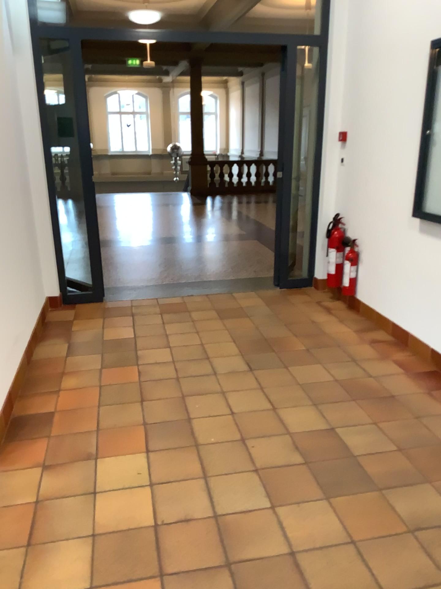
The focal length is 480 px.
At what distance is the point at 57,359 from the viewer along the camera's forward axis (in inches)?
136

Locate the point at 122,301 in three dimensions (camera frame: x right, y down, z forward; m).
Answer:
(-0.94, 0.13, 4.66)

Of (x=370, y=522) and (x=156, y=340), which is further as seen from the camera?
(x=156, y=340)

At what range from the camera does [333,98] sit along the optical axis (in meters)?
4.51

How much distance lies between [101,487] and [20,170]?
7.48ft

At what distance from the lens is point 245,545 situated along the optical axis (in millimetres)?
1888

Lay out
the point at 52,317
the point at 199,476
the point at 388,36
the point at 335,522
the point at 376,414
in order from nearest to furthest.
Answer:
the point at 335,522 < the point at 199,476 < the point at 376,414 < the point at 388,36 < the point at 52,317

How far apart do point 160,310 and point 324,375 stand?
1744 mm

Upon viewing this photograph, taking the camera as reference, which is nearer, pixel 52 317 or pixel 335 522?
pixel 335 522

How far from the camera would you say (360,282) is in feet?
14.4

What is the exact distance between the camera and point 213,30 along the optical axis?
13.6 feet

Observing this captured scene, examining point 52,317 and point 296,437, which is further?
point 52,317

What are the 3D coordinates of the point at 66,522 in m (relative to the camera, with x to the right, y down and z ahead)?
(-0.63, 0.97, 2.00)

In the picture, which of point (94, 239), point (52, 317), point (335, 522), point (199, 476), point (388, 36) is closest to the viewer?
point (335, 522)

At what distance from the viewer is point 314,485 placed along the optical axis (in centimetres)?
222

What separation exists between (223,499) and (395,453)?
0.93 m

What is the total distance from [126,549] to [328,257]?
3391mm

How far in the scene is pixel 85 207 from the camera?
173 inches

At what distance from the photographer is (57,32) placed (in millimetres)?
3936

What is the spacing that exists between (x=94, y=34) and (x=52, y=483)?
347 centimetres

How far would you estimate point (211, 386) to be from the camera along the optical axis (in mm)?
3086

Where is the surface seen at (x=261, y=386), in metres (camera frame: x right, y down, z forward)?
(0.27, 0.63, 3.09)

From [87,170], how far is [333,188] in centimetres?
233
